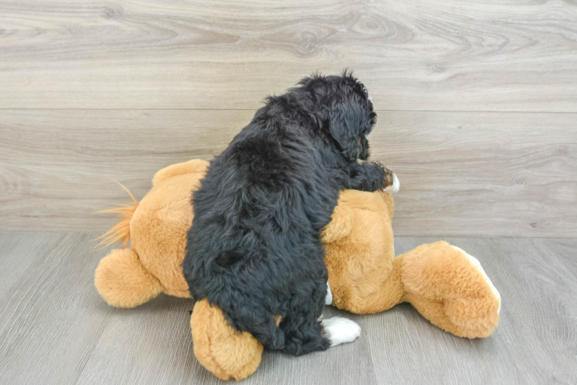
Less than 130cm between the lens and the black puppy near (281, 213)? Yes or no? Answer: Yes.
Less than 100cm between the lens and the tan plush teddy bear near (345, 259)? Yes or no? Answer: Yes.
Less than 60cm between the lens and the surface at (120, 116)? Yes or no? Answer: No.
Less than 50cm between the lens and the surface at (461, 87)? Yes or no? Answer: No.
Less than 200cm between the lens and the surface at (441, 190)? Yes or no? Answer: Yes.
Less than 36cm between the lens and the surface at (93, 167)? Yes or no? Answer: No.
